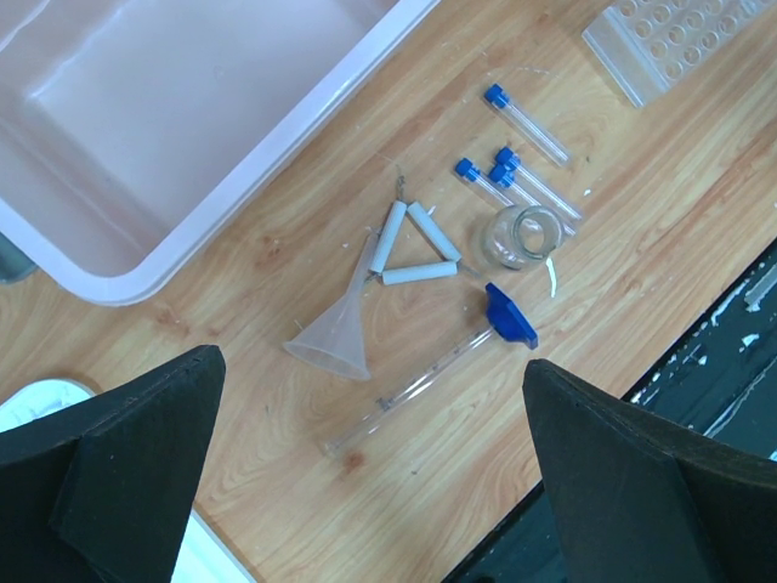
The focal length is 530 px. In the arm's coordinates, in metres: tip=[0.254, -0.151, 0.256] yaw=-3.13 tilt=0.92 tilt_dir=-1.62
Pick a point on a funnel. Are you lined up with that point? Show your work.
Funnel: at (327, 345)
Spot straight below the gripper: (349, 337)
Offset right in the image ≈ -0.016 m
Offset up in the image ≈ -0.007 m
Image right, in the arm's axes = (cos(yaw), sin(yaw)) = (cos(-3.13), sin(-3.13)) = (-1.000, -0.012)
Image up, in the arm's axes = (-sin(yaw), cos(yaw)) = (0.012, -1.000)
Move = offset right * image right + offset up * image up = -0.016 * (-1.000, -0.012) + (-0.007) * (0.012, -1.000) = (0.016, 0.007) m
New position = tip + move = (0.254, -0.151) + (0.016, 0.007) = (0.270, -0.144) m
Distance to move = sqrt(0.016^2 + 0.007^2) = 0.017 m
Lined up (within 0.02 m)? 0.017 < 0.02, so yes
